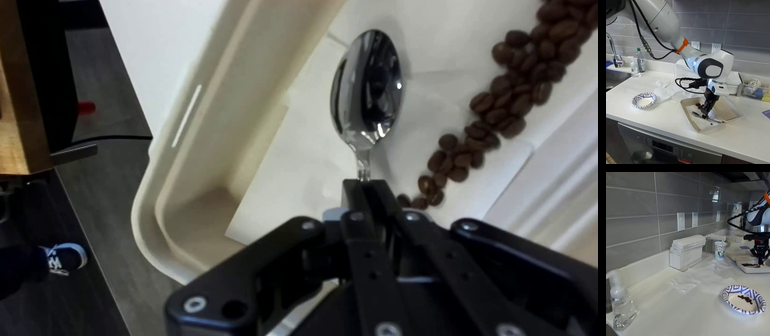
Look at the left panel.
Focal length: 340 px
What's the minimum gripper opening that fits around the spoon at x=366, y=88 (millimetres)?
roughly 34 millimetres
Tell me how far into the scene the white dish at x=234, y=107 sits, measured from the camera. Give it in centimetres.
The camera is 18 centimetres from the white dish at x=234, y=107.
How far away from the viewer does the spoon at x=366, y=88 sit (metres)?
Its depth is about 0.16 metres.
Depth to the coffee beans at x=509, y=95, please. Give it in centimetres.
Roughly 17 centimetres.
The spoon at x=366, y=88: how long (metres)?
0.06 metres, roughly.
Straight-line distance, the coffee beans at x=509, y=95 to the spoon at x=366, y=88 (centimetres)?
About 7 centimetres apart.
